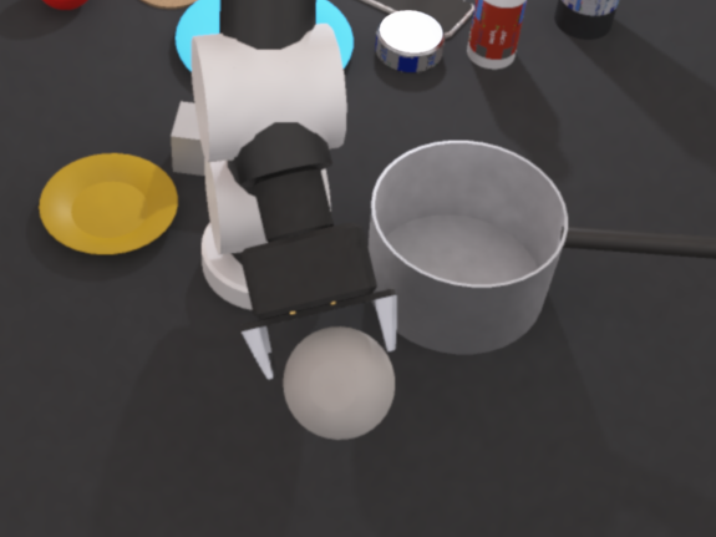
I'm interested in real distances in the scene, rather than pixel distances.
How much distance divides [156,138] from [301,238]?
51.9 cm

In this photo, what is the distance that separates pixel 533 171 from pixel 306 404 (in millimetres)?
435

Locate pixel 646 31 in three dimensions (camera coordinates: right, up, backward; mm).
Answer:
(379, 311, -1679)

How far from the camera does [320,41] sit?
102.6cm

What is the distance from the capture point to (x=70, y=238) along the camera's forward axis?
1.368m

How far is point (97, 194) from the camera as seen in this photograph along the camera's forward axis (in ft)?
4.669

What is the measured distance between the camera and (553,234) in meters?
1.342

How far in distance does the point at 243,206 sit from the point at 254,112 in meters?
0.250

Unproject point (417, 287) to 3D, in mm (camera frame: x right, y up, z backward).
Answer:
(59, -18, -1259)

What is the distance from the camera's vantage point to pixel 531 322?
1.339 m

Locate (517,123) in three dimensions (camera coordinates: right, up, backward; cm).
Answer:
(19.3, 17.5, -155.0)

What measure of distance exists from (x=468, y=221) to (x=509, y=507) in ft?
1.179

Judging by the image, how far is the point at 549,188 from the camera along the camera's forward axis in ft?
4.374

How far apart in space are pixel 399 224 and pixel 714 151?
0.413 m

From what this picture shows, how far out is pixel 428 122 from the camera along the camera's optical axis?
1.541 m

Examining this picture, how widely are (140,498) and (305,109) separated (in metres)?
0.417

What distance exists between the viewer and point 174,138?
4.653 feet

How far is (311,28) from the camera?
1037 millimetres
